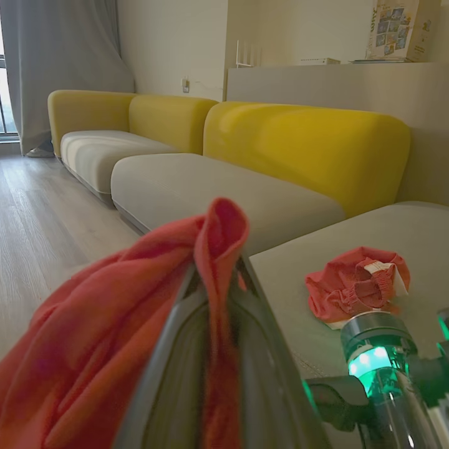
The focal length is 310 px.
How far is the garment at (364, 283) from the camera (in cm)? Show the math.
True size ≈ 17.0 cm
Endpoints: (308, 299), (408, 271)
Apparent size = √((408 − 308)² + (299 − 271)²) = 104 px
Distance = focal length × true size ÷ apparent size = 310 × 17.0 ÷ 104 = 50.7 cm
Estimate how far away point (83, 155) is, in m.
2.026
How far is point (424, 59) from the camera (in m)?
1.338
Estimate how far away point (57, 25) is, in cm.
296.5
